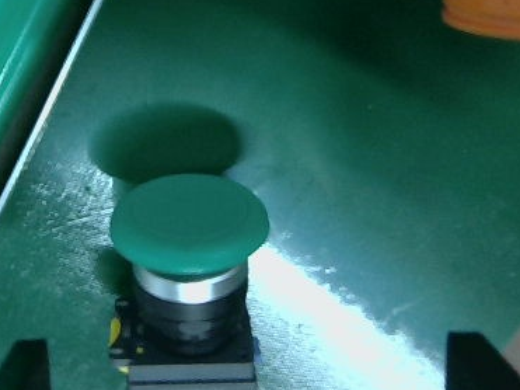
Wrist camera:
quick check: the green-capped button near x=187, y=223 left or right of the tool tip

Left.

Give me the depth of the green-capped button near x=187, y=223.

15.1cm.

